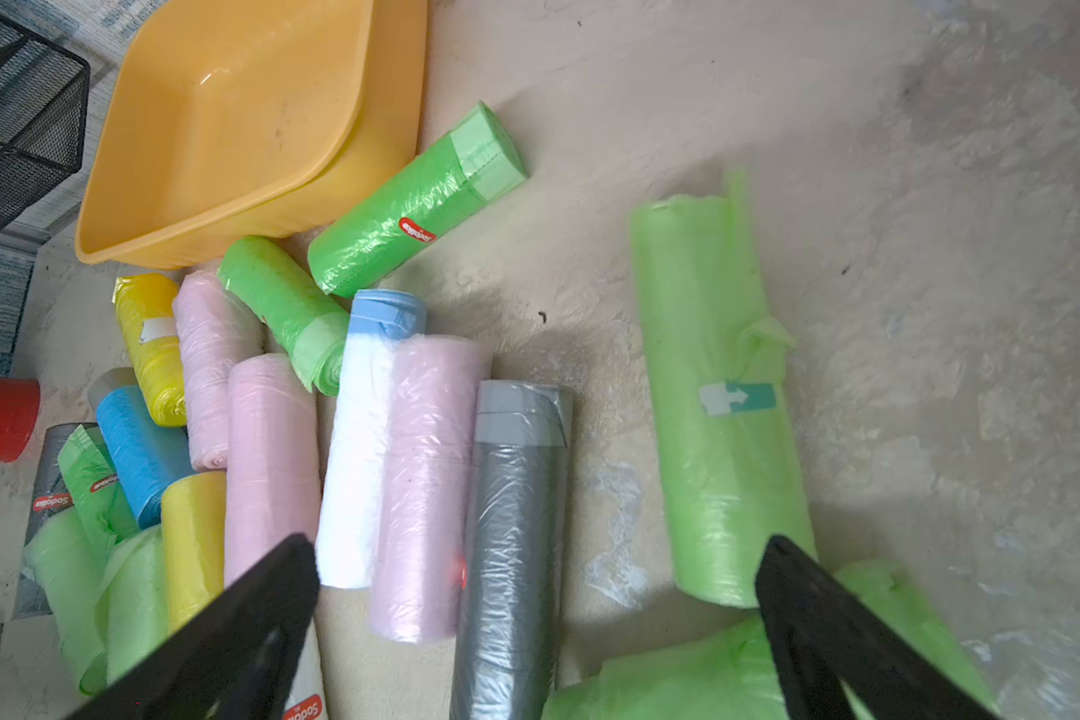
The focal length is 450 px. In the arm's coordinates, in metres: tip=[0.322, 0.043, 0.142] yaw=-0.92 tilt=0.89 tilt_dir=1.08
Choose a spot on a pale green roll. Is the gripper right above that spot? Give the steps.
Pale green roll: at (724, 402)
Where the gripper would land: (671, 521)
Gap right in the picture ≈ 0.033 m
Gap up in the picture ≈ 0.042 m
Picture right, in the arm's axes = (cos(yaw), sin(yaw)) = (cos(-0.92), sin(-0.92)) = (0.606, -0.796)
Picture up, in the arm's axes = (-sin(yaw), cos(yaw)) = (0.796, 0.606)
Move = gap right * picture right + gap up * picture up = 0.033 * (0.606, -0.796) + 0.042 * (0.796, 0.606) = (0.053, -0.001) m
New position = tip + move = (0.322, 0.043) + (0.053, -0.001) = (0.375, 0.042) m
Distance to move = sqrt(0.053^2 + (-0.001)^2) = 0.053 m
Lined up (within 0.02 m)? 0.053 >= 0.02, so no
